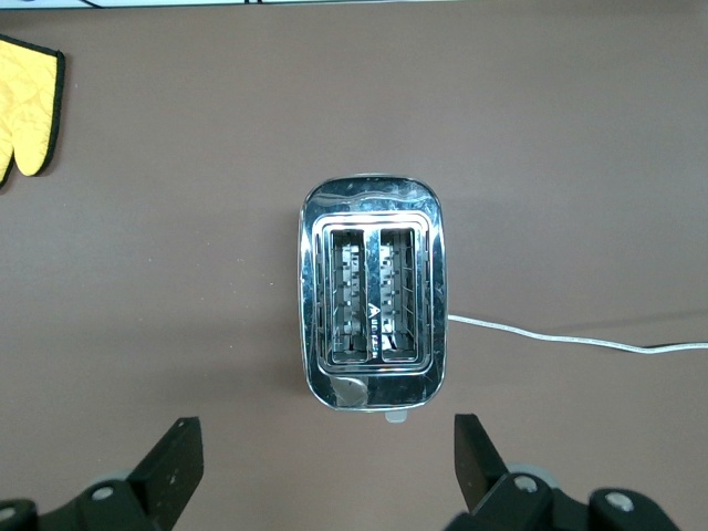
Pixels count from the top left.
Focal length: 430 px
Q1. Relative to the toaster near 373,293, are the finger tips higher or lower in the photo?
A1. Lower.

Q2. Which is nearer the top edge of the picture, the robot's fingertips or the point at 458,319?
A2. The point at 458,319.

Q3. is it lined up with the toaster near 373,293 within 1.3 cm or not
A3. No.

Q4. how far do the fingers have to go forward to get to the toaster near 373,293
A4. About 11.5 in.

